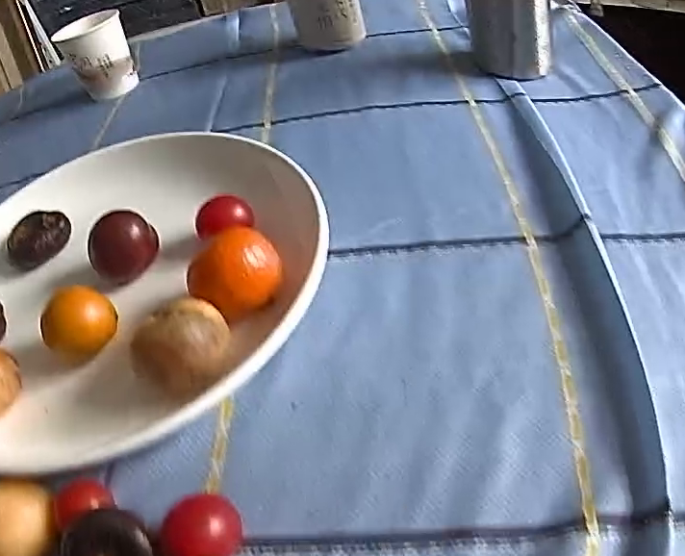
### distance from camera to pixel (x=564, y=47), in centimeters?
Around 49.5 cm

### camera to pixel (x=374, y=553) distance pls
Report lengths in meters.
Around 0.205 m

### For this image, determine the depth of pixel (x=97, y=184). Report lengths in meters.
Around 0.385 m

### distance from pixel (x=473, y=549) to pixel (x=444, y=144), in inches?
Around 10.7 in

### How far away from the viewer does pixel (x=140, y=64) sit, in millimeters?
Around 608 mm

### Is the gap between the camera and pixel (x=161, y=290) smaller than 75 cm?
Yes

